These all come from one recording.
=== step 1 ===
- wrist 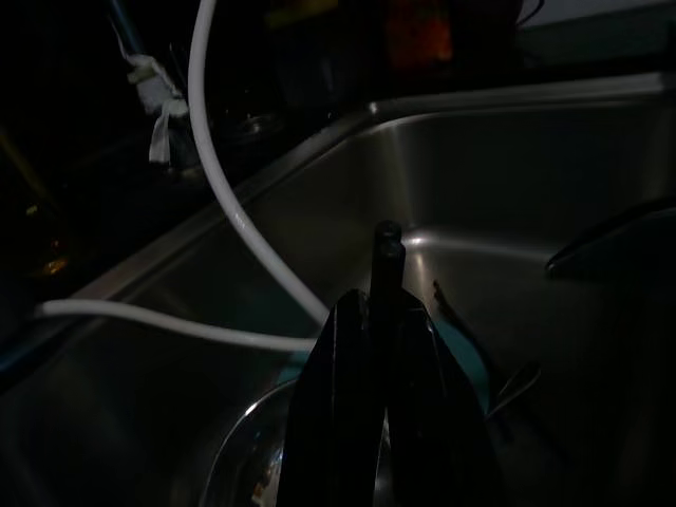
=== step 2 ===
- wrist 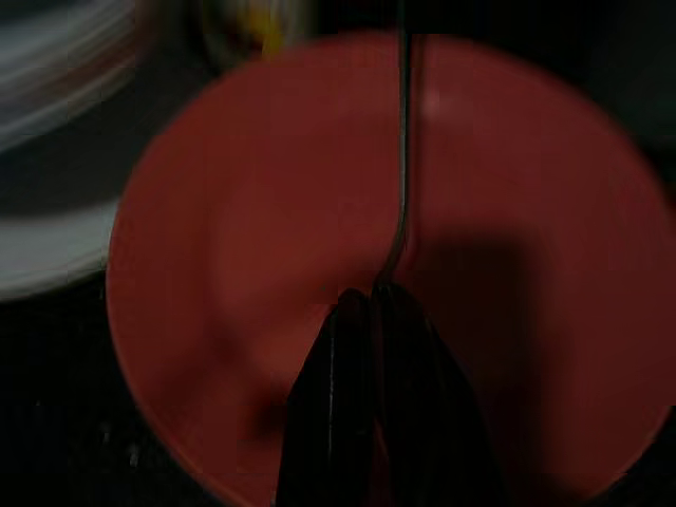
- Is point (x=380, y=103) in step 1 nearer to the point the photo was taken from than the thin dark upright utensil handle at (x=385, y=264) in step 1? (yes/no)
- no
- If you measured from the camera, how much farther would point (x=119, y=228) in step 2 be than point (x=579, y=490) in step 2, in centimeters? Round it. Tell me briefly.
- Approximately 4 centimetres.
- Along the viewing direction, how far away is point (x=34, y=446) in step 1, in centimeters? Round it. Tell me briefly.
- 25 centimetres or so.
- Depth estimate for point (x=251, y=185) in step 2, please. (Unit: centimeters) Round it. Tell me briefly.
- Roughly 18 centimetres from the viewpoint.
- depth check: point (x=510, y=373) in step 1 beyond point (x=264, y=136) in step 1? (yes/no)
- no
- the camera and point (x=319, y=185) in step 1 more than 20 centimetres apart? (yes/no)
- yes
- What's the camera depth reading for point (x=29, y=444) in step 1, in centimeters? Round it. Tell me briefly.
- Its depth is about 25 centimetres.
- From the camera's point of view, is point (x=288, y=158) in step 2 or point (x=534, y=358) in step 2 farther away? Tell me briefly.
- It would be point (x=288, y=158) in step 2.
